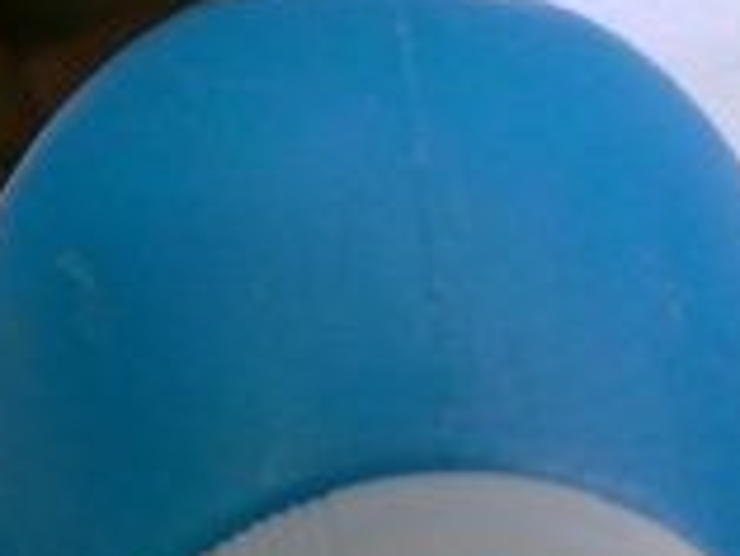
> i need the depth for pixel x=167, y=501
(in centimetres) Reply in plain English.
Pixel x=167, y=501 appears at a camera distance of 7.7cm.
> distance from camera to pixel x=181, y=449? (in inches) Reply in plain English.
The range from the camera to pixel x=181, y=449 is 3.1in.
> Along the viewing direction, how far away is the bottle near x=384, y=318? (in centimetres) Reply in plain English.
The bottle near x=384, y=318 sits 8.2cm from the camera.
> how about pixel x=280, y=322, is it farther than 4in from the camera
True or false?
false
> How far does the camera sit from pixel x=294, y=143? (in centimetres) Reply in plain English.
From the lens, pixel x=294, y=143 is about 8.6cm away.
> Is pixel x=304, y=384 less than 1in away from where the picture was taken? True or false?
false
